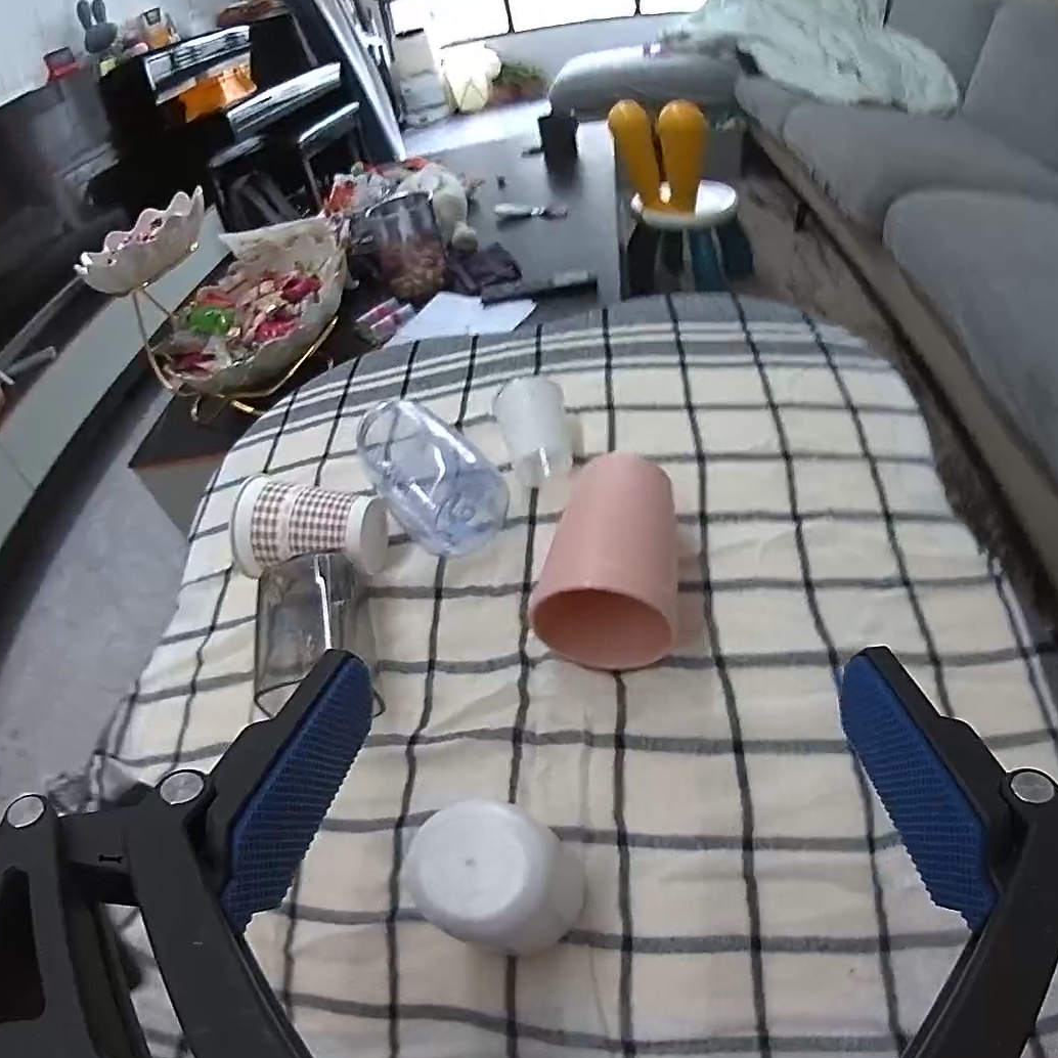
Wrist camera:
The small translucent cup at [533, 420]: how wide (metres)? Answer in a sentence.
The width across the small translucent cup at [533, 420] works out to 0.053 m.

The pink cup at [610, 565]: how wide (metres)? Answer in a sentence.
The width across the pink cup at [610, 565] works out to 0.067 m.

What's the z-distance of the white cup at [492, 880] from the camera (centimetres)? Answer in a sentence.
Looking through the camera, the white cup at [492, 880] is about 19.7 cm away.

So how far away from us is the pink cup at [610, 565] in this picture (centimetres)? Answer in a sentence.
The pink cup at [610, 565] sits 29.3 cm from the camera.

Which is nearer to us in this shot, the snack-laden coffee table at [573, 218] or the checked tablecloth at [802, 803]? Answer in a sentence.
In this photo, of the snack-laden coffee table at [573, 218] and the checked tablecloth at [802, 803], the one closer to the camera is the checked tablecloth.

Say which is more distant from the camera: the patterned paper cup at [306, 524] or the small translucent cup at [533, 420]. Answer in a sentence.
Comparing how far the patterned paper cup at [306, 524] and the small translucent cup at [533, 420] are from the camera, the farther is the small translucent cup.

